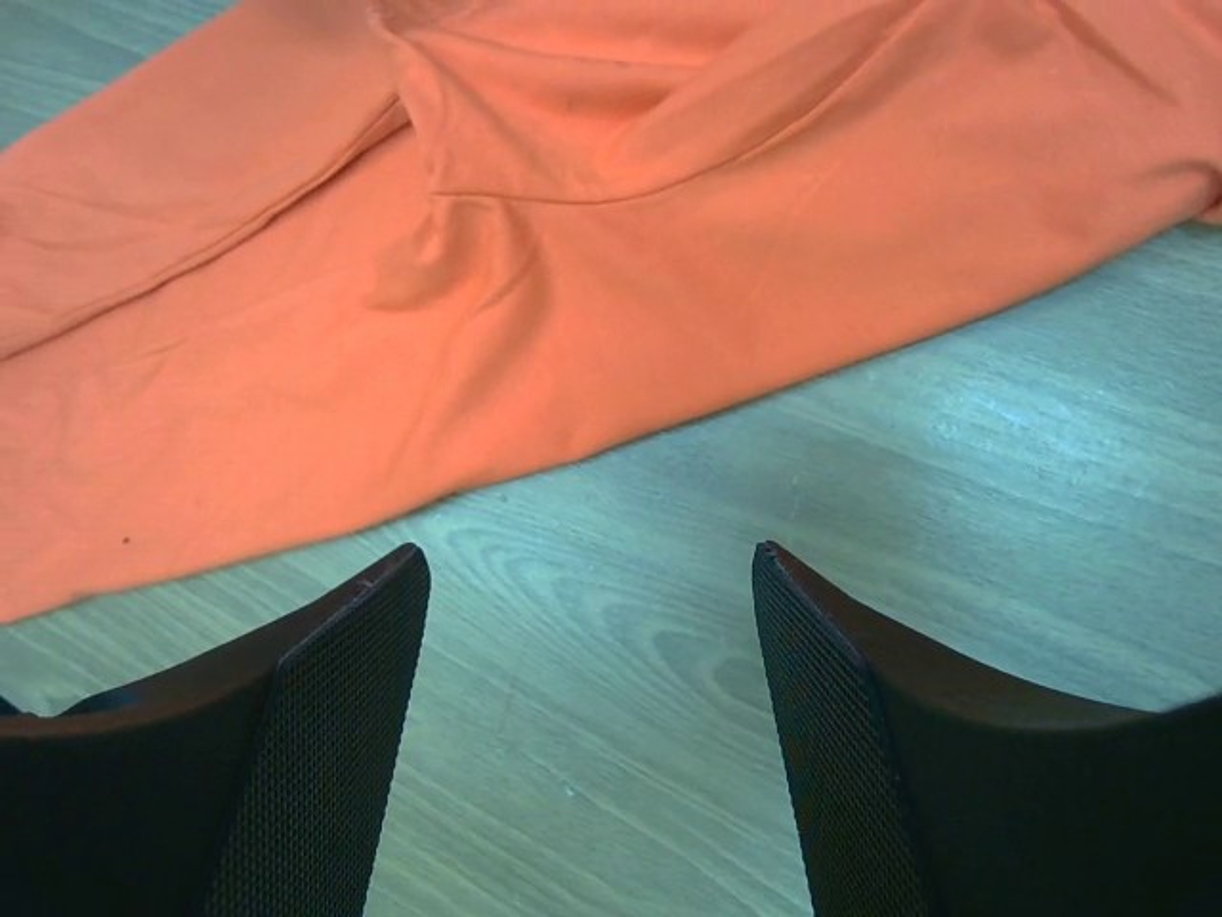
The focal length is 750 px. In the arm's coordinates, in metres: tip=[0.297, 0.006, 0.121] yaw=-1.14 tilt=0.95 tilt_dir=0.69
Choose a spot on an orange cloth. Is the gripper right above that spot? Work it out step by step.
Orange cloth: at (354, 262)
Where the gripper would land: (710, 529)
Offset right in the image ~ -0.141 m
Offset up in the image ~ 0.105 m
Image right, in the arm's axes = (cos(yaw), sin(yaw)) = (cos(-1.14), sin(-1.14)) = (0.418, -0.909)
Image up, in the arm's axes = (-sin(yaw), cos(yaw)) = (0.909, 0.418)
Move = offset right * image right + offset up * image up = -0.141 * (0.418, -0.909) + 0.105 * (0.909, 0.418) = (0.037, 0.172) m
Goal = tip + move = (0.297, 0.006) + (0.037, 0.172) = (0.334, 0.178) m
Distance to move = sqrt(0.037**2 + 0.172**2) = 0.176 m
Lined up (within 0.02 m)? 0.176 >= 0.02, so no
